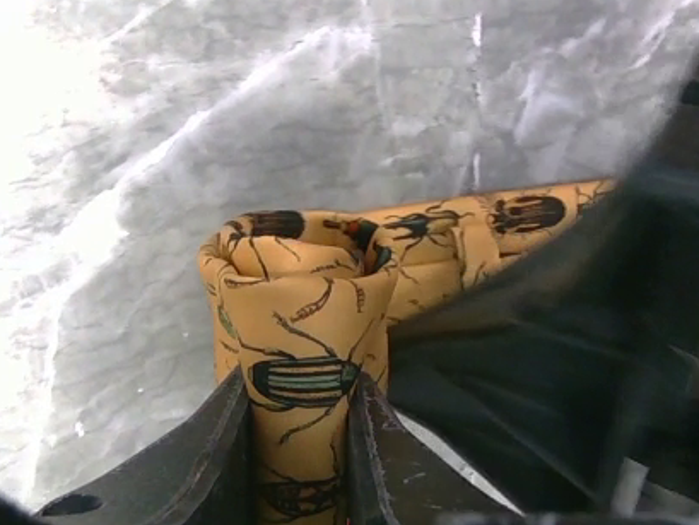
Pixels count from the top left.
Query: Depth of the spot at pixel (154, 74) from the viewer? I need it in centimetres. Just the number.
Result: 17.7
Query: Is the spot at pixel (122, 348) nearer to the camera than the spot at pixel (405, 462), or the other way round?
Result: spot at pixel (405, 462)
Query: From the camera, how far is the spot at pixel (397, 351)? I need it in centimetres. Just the number.
Result: 17.0
Query: Please tell me the depth of the spot at pixel (67, 221) as seen from the camera. I need it in centimetres. Just the number.
Result: 17.7
Query: Can you tell me whether the spot at pixel (318, 93) or the spot at pixel (281, 419) is closer to the camera?
Result: spot at pixel (281, 419)
Query: Tell me the distance between the spot at pixel (67, 221) and the spot at pixel (318, 93). I need it in centimetres. Just the number.
Result: 7.7
